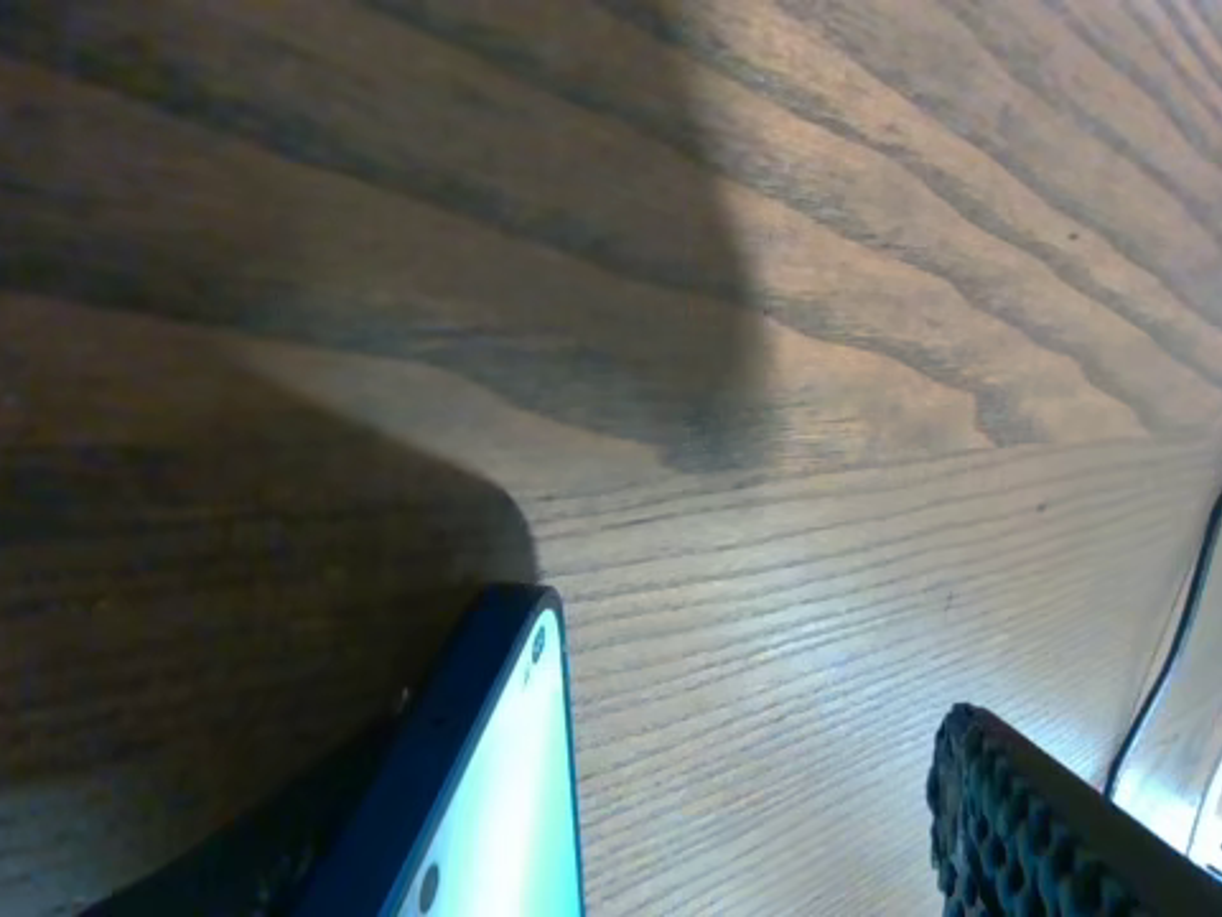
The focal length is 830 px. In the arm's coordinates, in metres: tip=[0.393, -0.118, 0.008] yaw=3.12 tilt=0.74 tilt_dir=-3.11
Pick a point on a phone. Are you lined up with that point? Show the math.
Phone: at (459, 844)
Spot straight below the gripper: (571, 662)
Offset right in the picture ≈ -0.028 m
Offset up in the picture ≈ 0.010 m (measured in the arm's xy plane; from this camera angle, the point appears below the landing spot)
Picture right, in the arm's axes = (cos(yaw), sin(yaw)) = (cos(3.12), sin(3.12)) = (-1.000, 0.022)
Picture up, in the arm's axes = (-sin(yaw), cos(yaw)) = (-0.022, -1.000)
Move = offset right · picture right + offset up · picture up = -0.028 · (-1.000, 0.022) + 0.010 · (-0.022, -1.000) = (0.028, -0.011) m
Goal = tip + move = (0.393, -0.118) + (0.028, -0.011) = (0.421, -0.129) m
Distance to move = √(0.028² + (-0.011)²) = 0.030 m
Lined up (within 0.02 m)? 0.030 ≥ 0.02, so no
